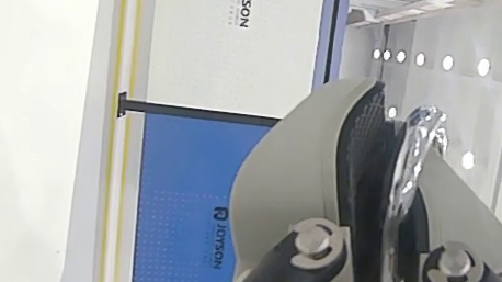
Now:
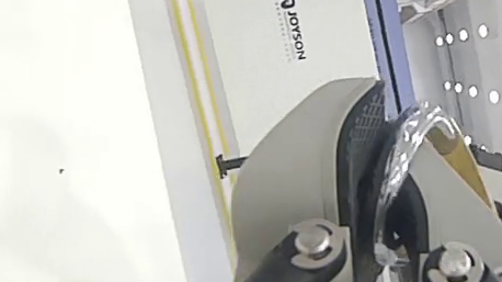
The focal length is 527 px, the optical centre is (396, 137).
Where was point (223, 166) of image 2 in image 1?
[124, 105]
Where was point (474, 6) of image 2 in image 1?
[419, 33]
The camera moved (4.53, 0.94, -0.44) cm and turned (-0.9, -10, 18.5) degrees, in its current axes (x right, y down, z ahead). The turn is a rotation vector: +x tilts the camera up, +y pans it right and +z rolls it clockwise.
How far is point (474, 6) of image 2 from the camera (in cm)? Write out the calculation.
Same point in image 1: (419, 33)
Lens distortion: small
With the camera's turn undone = (419, 33) rotated by (0.9, 10, -18.5) degrees = (475, 6)
Parallax in x = 475 - 474 = 1 px, too small to triangulate
Depth by eye ≈ 1200.3 cm
